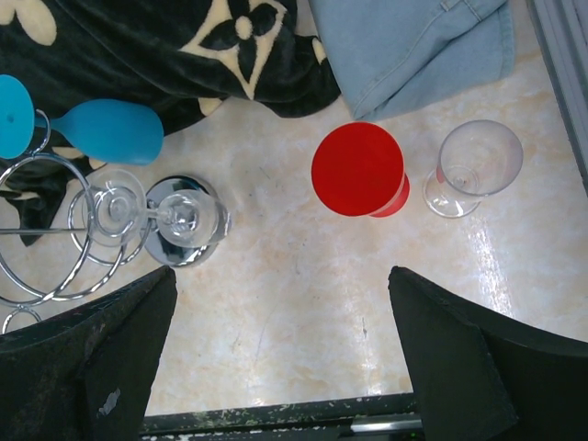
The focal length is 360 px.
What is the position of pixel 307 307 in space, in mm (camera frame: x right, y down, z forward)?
(19, 117, 504)

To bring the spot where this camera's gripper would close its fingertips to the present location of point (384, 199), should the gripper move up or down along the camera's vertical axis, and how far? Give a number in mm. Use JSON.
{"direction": "up", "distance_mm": 41}

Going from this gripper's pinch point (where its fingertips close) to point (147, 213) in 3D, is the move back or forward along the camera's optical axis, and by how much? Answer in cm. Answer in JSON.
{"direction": "forward", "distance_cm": 19.7}

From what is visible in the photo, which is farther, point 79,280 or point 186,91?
point 79,280

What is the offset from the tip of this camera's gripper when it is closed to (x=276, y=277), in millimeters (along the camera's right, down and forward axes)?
(-22, 57, 371)

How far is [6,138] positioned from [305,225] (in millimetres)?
343

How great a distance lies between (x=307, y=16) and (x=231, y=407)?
0.582m

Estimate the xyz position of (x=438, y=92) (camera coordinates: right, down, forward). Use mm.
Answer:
(173, -156, 426)

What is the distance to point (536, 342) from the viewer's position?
0.073m

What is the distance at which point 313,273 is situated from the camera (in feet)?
1.646

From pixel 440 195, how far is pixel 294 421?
0.372 metres

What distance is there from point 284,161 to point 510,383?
46.8cm

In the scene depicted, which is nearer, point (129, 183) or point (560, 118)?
point (129, 183)

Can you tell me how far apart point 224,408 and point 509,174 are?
0.504 m

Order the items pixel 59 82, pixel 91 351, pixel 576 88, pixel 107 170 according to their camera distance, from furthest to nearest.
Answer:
pixel 107 170
pixel 59 82
pixel 576 88
pixel 91 351

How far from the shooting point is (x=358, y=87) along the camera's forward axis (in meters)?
0.445

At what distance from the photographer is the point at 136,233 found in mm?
314

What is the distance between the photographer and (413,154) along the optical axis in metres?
0.461

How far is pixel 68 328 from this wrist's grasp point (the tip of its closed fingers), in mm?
82

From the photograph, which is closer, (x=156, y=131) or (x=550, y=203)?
(x=550, y=203)

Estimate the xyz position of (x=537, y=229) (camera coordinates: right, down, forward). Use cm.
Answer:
(28.3, 0.7, 41.5)

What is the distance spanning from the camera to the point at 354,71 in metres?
0.449

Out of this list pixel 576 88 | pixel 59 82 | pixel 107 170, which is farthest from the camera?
pixel 107 170

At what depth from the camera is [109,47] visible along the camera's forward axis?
0.402 meters

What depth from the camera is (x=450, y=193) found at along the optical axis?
0.277 metres

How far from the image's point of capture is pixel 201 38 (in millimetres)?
408

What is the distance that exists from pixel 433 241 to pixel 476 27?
0.823 feet
